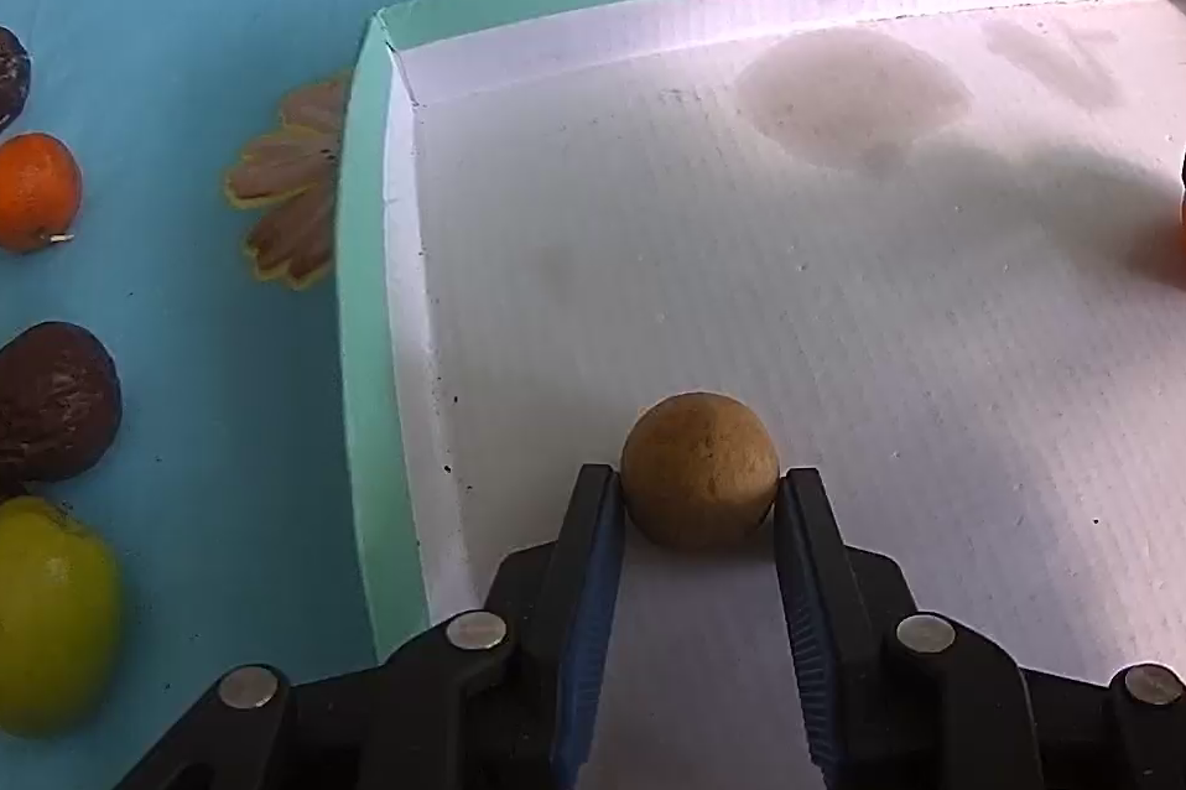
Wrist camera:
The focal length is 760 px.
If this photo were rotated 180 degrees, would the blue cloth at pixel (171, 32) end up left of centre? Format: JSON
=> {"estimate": "no"}
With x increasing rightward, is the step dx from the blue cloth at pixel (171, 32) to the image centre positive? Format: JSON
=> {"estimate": "yes"}
